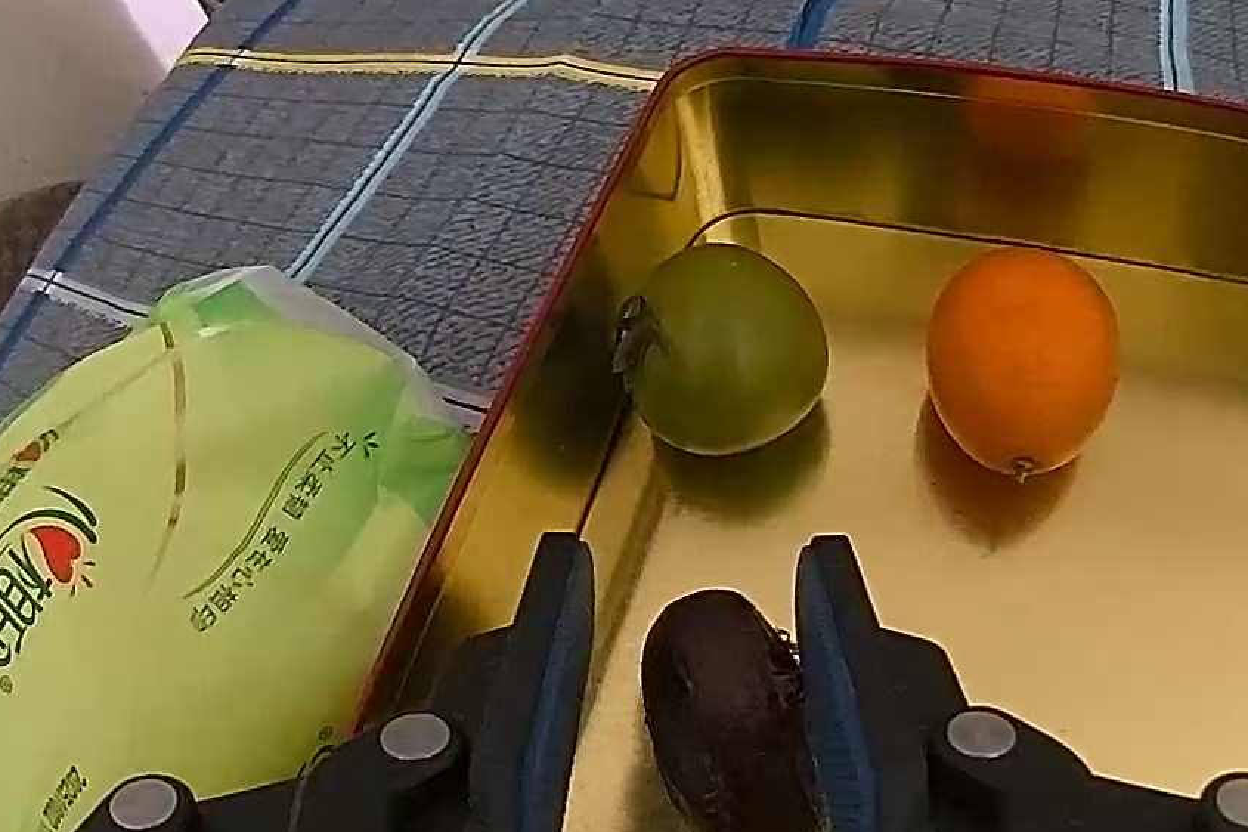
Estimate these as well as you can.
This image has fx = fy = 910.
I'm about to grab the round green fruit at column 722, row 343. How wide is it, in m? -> 0.035
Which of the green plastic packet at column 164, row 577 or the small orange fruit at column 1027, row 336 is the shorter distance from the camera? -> green plastic packet
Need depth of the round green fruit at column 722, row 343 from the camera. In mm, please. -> 150
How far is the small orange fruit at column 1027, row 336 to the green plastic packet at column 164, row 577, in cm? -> 13.7
